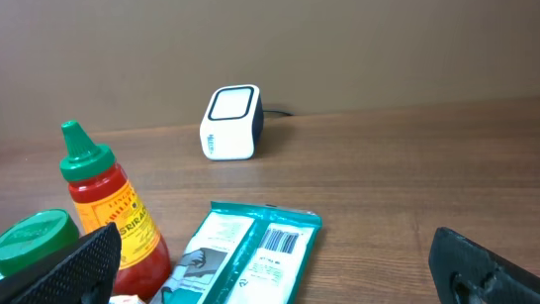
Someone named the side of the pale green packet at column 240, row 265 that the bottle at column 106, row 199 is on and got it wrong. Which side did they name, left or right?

Right

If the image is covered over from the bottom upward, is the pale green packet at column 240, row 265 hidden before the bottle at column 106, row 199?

Yes

